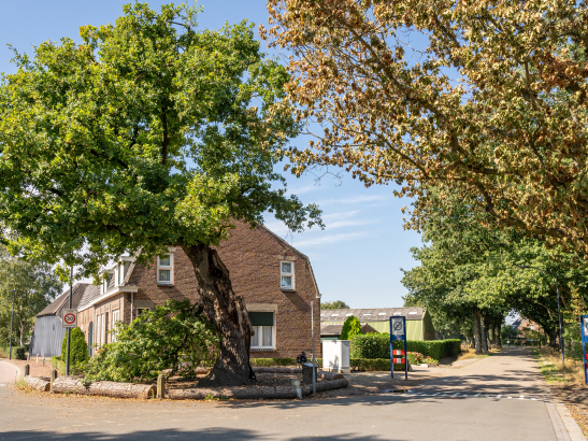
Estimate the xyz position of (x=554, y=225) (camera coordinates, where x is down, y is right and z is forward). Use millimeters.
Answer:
(129, 6898, 14326)

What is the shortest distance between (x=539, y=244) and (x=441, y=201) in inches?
550

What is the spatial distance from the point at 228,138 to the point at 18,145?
19.0 feet

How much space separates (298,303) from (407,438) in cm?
2203

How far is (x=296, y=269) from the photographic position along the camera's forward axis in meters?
31.3

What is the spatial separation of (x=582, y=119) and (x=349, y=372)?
16.7 meters

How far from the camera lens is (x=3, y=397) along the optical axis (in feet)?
51.0

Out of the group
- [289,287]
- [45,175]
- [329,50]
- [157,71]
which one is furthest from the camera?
[289,287]

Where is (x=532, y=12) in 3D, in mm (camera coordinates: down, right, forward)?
(-3808, 4367, 9880)

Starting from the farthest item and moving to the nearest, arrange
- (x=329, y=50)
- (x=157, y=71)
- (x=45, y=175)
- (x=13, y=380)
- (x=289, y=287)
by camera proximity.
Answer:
(x=289, y=287) → (x=13, y=380) → (x=157, y=71) → (x=45, y=175) → (x=329, y=50)

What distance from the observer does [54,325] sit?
48.5m

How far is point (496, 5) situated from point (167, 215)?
8.53 m

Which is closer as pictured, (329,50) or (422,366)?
(329,50)

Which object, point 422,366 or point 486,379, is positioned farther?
point 422,366

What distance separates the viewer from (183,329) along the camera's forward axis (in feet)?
52.6

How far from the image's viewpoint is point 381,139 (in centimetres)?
1229

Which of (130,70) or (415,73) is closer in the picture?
(415,73)

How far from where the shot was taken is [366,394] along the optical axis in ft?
54.9

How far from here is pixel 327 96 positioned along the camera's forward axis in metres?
12.0

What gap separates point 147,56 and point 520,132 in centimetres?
1010

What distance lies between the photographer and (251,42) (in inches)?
680

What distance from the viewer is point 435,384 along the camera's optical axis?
2051 centimetres

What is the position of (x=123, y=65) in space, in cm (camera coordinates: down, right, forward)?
(-438, -482, 1505)
